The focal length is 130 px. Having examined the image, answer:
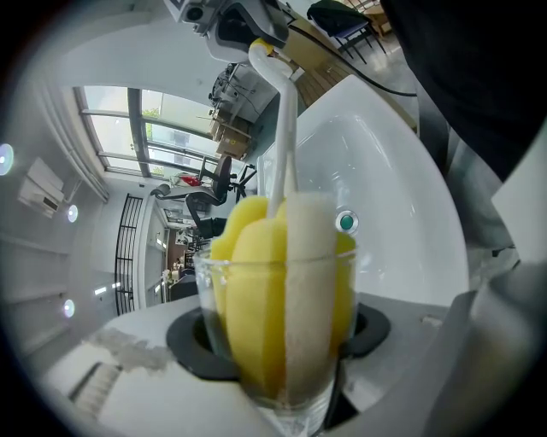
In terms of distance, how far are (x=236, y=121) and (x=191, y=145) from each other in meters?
1.838

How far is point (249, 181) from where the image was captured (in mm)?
1658

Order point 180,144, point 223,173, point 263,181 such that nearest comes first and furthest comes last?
point 263,181, point 223,173, point 180,144

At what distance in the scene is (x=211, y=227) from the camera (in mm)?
234

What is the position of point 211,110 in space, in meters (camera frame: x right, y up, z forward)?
(-0.984, 1.671, 1.419)

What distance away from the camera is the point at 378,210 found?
24.5 centimetres

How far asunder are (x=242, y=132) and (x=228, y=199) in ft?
3.938

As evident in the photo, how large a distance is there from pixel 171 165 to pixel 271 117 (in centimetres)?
356.0

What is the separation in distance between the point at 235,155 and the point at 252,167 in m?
0.857

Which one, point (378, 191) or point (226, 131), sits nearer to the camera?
point (378, 191)

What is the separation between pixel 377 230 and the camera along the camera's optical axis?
0.242 meters

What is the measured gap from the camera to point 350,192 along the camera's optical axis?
0.293 meters

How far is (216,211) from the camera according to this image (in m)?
2.813

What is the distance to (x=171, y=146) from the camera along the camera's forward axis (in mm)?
2562

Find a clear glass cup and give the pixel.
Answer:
(278, 340)

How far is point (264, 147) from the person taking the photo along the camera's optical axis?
1562mm

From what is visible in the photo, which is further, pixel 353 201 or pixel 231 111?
pixel 231 111

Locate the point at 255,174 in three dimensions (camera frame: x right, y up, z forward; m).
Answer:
(-0.290, 0.613, 1.551)
